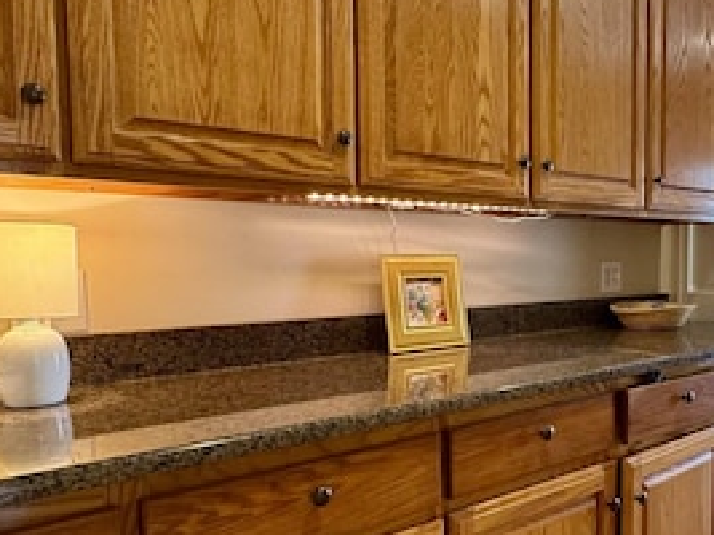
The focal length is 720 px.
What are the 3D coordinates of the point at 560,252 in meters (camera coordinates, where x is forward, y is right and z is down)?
(2.39, 0.71, -0.05)

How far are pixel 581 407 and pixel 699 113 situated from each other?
4.15 feet

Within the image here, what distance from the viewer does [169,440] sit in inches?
43.6

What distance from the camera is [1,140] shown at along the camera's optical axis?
127cm

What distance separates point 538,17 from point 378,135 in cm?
62

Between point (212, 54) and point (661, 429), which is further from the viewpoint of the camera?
point (661, 429)

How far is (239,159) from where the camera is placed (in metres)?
1.46

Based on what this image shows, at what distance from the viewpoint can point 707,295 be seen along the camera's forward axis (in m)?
2.61

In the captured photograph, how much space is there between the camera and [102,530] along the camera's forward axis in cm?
106

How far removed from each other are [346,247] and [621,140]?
866 mm

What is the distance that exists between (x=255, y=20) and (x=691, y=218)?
5.18 feet

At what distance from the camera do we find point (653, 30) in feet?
6.91

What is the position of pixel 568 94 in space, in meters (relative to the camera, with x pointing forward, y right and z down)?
(1.92, 0.59, -0.48)

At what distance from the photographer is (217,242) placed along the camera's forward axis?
5.89ft

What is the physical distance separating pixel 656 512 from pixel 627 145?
1.06 metres

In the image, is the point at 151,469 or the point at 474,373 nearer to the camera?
the point at 151,469

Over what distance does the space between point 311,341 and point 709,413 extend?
1.12 m

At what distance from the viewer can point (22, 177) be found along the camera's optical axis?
4.58ft

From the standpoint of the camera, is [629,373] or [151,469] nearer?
[151,469]

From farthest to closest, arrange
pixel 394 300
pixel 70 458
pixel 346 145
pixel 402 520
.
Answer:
1. pixel 394 300
2. pixel 346 145
3. pixel 402 520
4. pixel 70 458

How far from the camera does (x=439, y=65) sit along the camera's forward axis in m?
1.69

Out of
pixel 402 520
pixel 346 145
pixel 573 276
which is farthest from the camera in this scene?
pixel 573 276

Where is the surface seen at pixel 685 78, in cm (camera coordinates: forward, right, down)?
(221, 109, -63)
